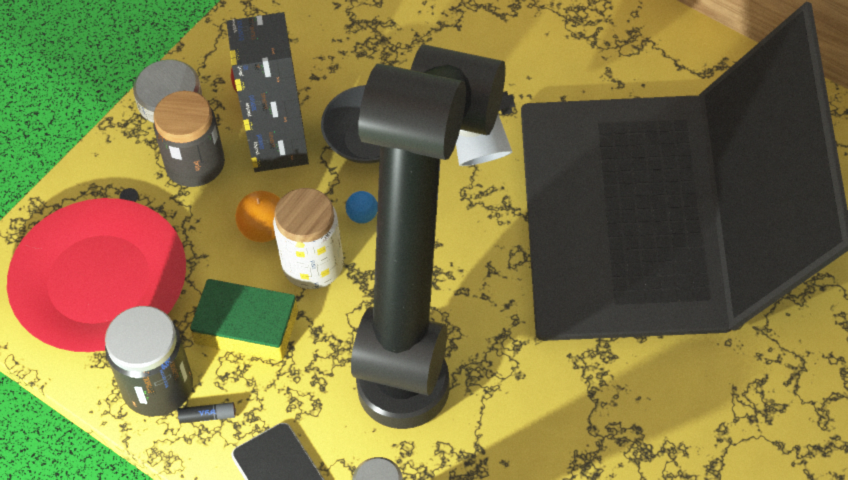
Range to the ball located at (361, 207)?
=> roughly 7.5 feet
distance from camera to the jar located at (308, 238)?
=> roughly 7.1 feet
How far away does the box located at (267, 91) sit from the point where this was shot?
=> roughly 7.3 feet
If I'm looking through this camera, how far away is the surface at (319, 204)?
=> roughly 7.2 feet
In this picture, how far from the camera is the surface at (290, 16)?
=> roughly 8.2 feet
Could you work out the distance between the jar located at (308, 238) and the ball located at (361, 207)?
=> roughly 0.4 feet
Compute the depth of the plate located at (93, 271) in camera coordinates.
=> roughly 7.5 feet
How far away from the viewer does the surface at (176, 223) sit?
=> roughly 7.6 feet
